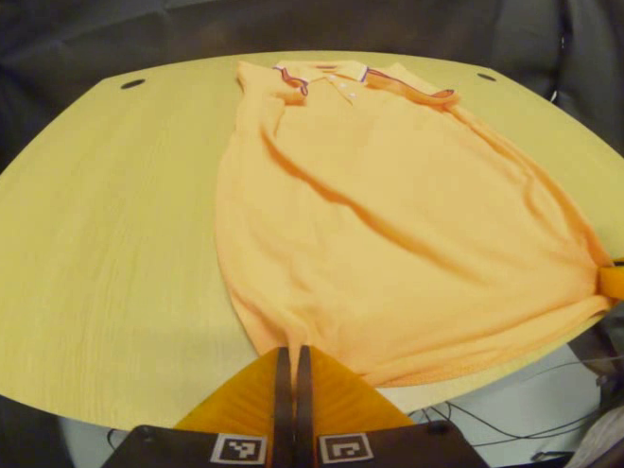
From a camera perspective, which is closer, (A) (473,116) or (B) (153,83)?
(A) (473,116)

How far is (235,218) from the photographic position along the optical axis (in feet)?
0.726

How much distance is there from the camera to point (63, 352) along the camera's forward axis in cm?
13.5

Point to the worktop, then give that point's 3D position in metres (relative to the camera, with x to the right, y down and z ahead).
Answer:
(85, 251), at (-0.183, 0.018, 0.196)

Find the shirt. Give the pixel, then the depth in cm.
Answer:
(386, 222), 22.0 cm

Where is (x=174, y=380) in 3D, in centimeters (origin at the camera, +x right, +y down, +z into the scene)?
(-7.4, 9.3, 13.7)

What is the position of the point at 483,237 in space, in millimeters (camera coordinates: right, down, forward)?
(139, 5, 217)

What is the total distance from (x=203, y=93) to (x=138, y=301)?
1.338ft

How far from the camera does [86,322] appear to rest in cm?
15.4

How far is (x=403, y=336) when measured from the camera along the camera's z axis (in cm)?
16.1

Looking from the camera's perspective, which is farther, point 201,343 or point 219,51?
point 219,51

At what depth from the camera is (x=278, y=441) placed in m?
0.069

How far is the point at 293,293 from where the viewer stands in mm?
178

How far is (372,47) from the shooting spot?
669 millimetres

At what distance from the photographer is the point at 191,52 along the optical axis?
616 mm

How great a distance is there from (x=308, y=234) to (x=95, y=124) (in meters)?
0.427

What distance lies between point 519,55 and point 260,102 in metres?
0.955

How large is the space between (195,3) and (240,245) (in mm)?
763

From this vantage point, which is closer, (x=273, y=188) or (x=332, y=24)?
(x=273, y=188)
